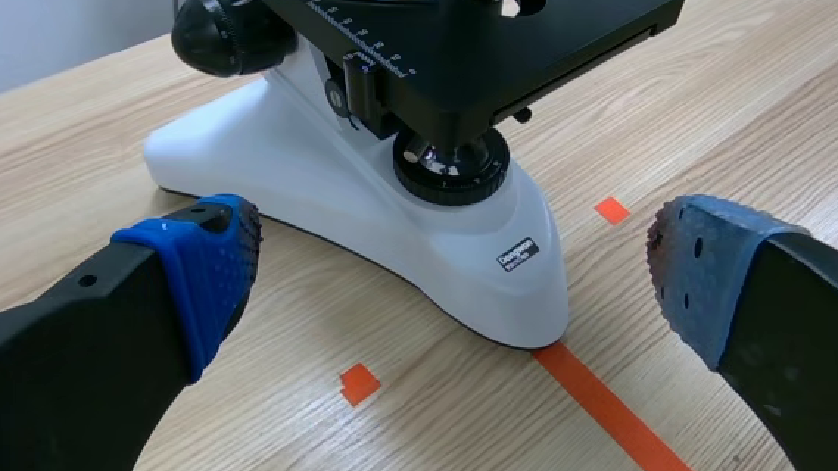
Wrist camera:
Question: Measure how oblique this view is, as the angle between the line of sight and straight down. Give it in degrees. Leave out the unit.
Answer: 38

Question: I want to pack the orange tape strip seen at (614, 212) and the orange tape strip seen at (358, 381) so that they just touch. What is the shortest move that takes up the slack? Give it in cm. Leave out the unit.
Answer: 20

